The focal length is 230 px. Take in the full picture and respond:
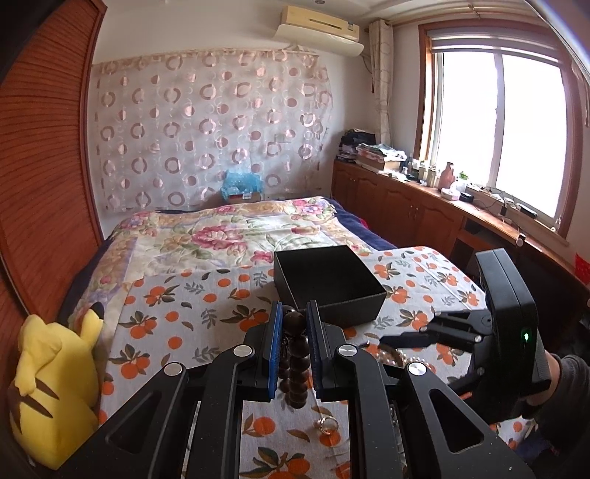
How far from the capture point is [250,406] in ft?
0.637

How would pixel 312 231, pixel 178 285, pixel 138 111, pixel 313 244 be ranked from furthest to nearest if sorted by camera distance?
pixel 138 111 > pixel 312 231 > pixel 313 244 > pixel 178 285

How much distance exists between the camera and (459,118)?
4.272ft

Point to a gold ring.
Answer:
[326, 424]

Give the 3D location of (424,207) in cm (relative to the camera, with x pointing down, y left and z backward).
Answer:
(-29.8, -89.0, -136.0)

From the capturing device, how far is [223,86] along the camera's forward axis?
1499 mm

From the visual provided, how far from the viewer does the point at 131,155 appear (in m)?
1.452

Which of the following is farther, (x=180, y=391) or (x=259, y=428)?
(x=259, y=428)

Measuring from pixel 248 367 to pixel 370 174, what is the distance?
78.14 inches

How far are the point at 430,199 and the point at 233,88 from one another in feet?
5.910

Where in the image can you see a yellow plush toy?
(48, 387)

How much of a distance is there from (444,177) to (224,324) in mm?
1730

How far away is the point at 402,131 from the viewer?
1.780 metres

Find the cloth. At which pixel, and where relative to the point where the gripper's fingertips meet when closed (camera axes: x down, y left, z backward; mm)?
[184, 313], offset (56, 159, -162)

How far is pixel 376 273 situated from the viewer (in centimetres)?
41.1

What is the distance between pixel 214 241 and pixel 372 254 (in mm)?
805

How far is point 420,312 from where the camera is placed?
32.6 centimetres

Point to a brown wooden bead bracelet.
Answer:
[297,361]

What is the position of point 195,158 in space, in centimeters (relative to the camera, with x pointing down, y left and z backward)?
(-81.4, 87.1, -173.1)

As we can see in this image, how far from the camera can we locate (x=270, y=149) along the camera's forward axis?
1.961m

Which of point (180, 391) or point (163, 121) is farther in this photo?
point (163, 121)

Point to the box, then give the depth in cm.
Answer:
[350,310], 27.4 cm
